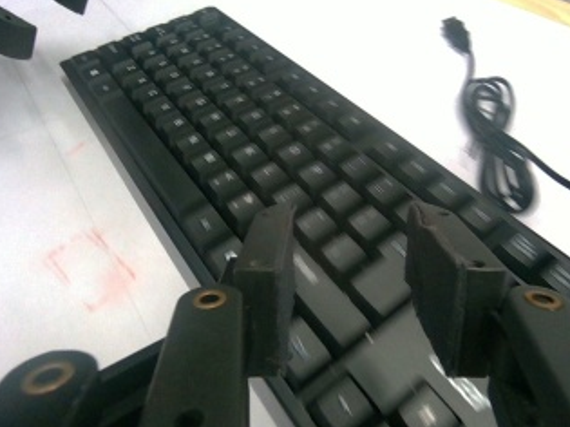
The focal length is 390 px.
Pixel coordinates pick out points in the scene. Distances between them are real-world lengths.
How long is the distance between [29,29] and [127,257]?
0.425 ft

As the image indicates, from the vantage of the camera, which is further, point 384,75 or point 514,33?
point 514,33

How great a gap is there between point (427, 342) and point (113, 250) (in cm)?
15.1

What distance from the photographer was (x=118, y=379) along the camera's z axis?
0.212 feet

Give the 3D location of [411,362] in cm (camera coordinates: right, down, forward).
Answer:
(4.5, 5.3, 13.6)

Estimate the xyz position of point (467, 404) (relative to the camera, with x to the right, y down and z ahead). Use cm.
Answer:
(6.1, 6.4, 12.6)

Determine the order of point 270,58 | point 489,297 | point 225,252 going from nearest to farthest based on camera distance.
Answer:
point 489,297, point 225,252, point 270,58

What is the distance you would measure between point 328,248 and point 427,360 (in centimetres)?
5.7

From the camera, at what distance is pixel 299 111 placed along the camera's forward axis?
0.737 ft

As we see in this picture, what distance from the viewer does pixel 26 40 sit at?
21.4 centimetres

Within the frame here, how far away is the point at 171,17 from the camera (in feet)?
1.180

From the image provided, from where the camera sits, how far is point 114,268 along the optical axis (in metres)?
0.192

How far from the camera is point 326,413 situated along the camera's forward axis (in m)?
0.126

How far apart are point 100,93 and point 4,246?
0.357ft

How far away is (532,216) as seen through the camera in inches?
7.59

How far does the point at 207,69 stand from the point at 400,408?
227 mm

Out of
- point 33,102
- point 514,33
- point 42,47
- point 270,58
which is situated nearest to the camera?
point 270,58

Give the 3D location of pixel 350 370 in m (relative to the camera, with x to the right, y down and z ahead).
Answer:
(0.023, 0.055, 0.137)

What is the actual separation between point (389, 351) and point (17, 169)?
0.233 m

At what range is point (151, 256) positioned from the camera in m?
0.195

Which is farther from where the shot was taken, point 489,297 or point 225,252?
point 225,252

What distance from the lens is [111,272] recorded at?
0.191 meters

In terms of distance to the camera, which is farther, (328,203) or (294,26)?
(294,26)
